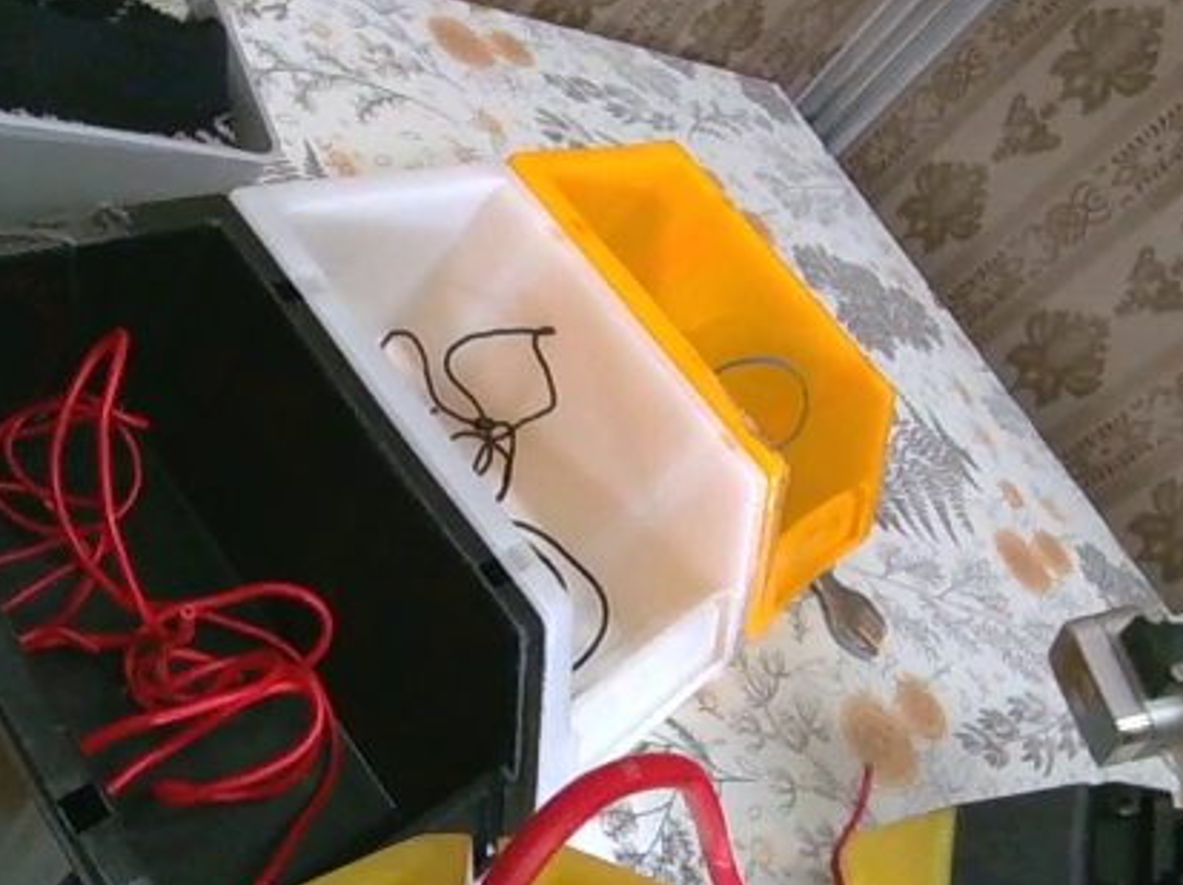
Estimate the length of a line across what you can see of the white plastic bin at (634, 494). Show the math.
Real size ≈ 18.5 cm
Edges: (398, 176), (707, 678)
Apparent size = √((707 - 398)² + (678 - 176)²) = 589 px
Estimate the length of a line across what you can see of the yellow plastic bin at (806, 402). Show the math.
Real size ≈ 18.1 cm
Edges: (636, 148), (842, 554)
Apparent size = √((842 - 636)² + (554 - 148)²) = 455 px
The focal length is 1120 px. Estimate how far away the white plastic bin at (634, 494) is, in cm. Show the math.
Depth = focal length · real size / apparent size = 1120 · 18.5 / 589 = 35.2 cm
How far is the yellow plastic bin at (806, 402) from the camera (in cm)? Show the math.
Depth = focal length · real size / apparent size = 1120 · 18.1 / 455 = 44.6 cm
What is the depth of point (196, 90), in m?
0.307
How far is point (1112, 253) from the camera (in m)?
0.727
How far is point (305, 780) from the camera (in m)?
0.294
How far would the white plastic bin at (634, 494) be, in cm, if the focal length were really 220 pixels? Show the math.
Depth = focal length · real size / apparent size = 220 · 18.5 / 589 = 6.9 cm
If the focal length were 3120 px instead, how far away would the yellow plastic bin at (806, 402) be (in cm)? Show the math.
Depth = focal length · real size / apparent size = 3120 · 18.1 / 455 = 124.1 cm
